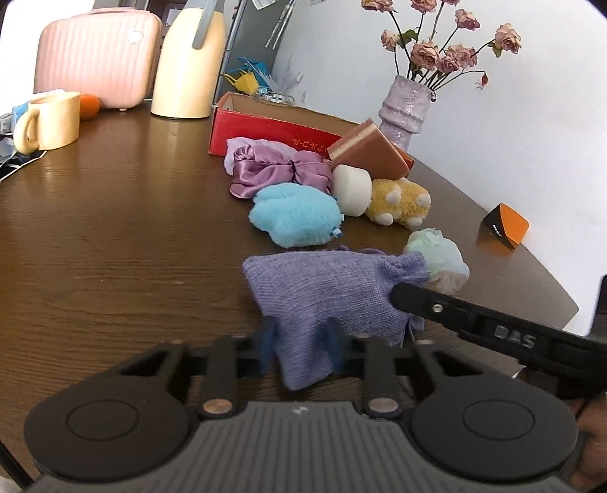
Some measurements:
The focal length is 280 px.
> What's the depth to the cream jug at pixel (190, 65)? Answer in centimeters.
44 cm
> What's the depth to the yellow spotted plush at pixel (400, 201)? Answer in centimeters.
34 cm
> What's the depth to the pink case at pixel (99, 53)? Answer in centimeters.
36 cm
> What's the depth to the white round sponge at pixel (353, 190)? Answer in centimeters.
30 cm
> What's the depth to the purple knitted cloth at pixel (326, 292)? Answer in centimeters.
16 cm
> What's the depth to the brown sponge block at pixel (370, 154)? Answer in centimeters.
32 cm
